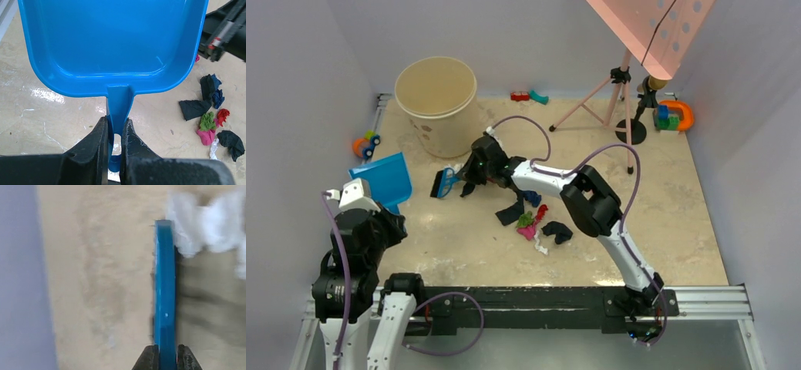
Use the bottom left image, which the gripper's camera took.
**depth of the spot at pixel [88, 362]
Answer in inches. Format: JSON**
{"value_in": 14.8}

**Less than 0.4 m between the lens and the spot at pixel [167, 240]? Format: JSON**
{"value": true}

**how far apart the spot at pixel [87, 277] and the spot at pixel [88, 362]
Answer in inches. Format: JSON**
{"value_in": 4.1}

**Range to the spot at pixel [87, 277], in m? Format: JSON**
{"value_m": 0.339}

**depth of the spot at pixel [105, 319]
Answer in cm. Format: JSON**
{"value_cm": 32.1}

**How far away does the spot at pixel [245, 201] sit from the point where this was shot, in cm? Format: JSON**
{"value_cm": 16.6}

